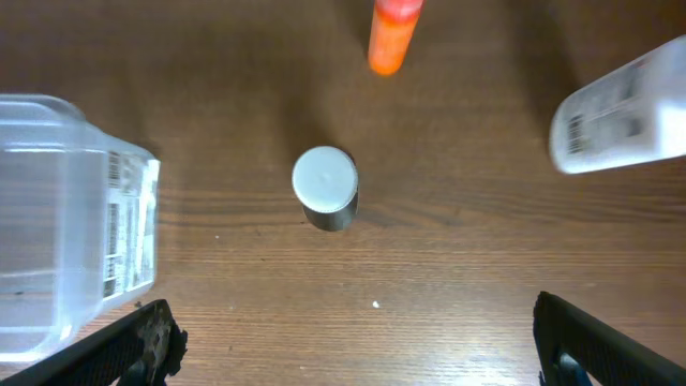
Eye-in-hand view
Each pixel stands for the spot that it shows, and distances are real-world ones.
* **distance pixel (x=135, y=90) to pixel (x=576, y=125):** 32.9 cm
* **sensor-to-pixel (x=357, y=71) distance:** 27.3 cm
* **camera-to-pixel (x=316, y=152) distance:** 15.7 cm
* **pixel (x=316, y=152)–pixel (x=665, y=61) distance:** 18.0 cm
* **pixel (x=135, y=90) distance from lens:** 27.6 cm
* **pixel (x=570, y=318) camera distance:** 7.6 cm
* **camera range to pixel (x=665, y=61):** 17.3 cm
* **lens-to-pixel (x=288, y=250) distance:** 26.6 cm
